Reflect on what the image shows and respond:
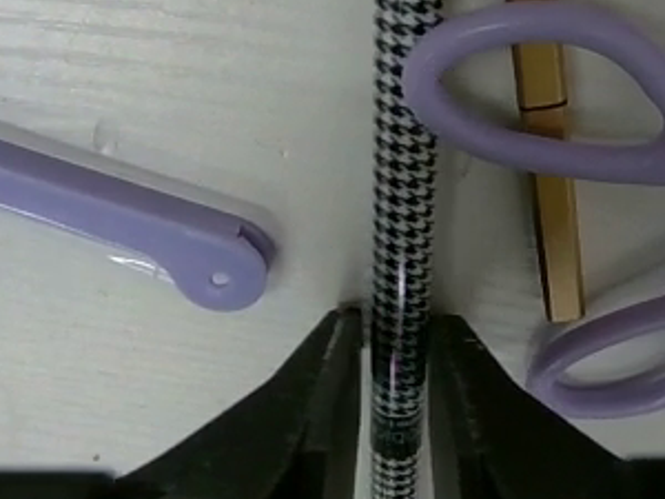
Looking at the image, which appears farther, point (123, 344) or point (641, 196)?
point (123, 344)

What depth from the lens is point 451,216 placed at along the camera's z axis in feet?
0.430

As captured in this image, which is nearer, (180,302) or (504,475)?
(504,475)

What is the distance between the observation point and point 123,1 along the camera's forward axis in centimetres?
11.6

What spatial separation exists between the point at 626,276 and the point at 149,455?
9.7cm

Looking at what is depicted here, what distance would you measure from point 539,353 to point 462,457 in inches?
2.59

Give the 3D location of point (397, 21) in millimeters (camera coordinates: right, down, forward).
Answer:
(8, -29, 108)

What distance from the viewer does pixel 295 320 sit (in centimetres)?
14.9

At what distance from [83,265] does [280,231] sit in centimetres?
3.4

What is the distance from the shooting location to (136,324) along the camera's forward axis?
6.02 inches

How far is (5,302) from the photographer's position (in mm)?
153

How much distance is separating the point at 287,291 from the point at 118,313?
0.030 metres

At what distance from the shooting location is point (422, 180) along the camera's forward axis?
0.123 metres

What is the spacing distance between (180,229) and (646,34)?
0.073 m

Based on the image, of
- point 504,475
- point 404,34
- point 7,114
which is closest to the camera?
point 504,475

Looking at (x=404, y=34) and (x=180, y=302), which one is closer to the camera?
(x=404, y=34)

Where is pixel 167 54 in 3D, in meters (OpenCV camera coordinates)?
(-0.023, -0.027, 0.121)

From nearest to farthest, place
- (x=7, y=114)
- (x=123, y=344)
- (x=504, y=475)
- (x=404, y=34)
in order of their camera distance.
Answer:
(x=504, y=475) → (x=404, y=34) → (x=7, y=114) → (x=123, y=344)

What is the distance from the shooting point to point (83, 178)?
0.439 ft

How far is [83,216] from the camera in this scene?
0.136 m

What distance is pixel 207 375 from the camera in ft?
0.522

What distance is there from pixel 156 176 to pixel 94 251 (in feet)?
0.063

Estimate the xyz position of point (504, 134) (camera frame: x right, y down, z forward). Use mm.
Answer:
(23, -15, 114)
